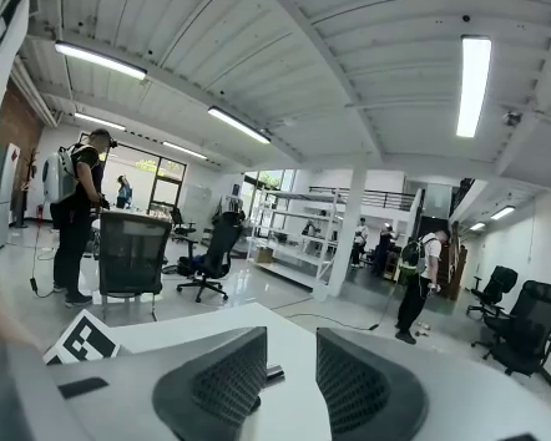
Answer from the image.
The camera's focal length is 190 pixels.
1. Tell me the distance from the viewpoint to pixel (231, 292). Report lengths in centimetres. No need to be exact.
273 centimetres
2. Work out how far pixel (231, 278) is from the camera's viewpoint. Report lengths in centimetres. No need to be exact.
327 centimetres
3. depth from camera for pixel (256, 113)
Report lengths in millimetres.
3015 millimetres
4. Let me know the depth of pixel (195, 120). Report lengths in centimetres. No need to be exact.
350 centimetres
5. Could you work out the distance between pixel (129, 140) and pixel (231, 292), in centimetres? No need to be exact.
482 centimetres
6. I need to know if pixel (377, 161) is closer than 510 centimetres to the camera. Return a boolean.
true
